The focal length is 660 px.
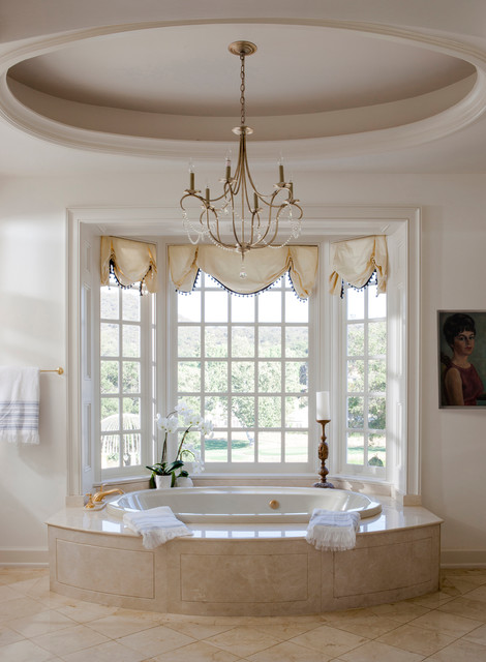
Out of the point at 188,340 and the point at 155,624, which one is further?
the point at 188,340

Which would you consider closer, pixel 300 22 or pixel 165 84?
pixel 300 22

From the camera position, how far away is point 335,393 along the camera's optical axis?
5.10m

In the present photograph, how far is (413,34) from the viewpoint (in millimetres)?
2652

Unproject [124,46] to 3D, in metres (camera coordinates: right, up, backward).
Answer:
(-0.58, 1.40, -3.24)

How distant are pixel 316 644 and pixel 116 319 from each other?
9.05ft

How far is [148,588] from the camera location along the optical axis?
11.7 feet

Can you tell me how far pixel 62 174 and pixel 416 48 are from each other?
2.42 m

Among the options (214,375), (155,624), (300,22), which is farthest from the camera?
(214,375)

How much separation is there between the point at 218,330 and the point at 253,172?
53.2 inches

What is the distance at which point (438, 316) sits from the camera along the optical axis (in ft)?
14.5

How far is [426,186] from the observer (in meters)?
4.48

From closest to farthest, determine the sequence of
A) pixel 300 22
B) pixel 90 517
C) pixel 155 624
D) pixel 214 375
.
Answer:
1. pixel 300 22
2. pixel 155 624
3. pixel 90 517
4. pixel 214 375

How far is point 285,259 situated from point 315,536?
7.51 feet

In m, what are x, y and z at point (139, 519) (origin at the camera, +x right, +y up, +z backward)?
(-0.58, -1.05, -3.68)

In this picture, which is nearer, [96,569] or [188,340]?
[96,569]

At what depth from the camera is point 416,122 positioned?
388 cm

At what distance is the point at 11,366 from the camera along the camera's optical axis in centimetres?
439

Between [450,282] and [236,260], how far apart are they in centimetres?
160

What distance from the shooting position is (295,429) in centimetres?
518

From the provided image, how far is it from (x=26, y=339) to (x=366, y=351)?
8.09 ft

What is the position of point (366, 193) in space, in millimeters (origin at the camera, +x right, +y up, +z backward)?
(841, 932, -4496)

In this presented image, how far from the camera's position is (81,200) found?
4.49m
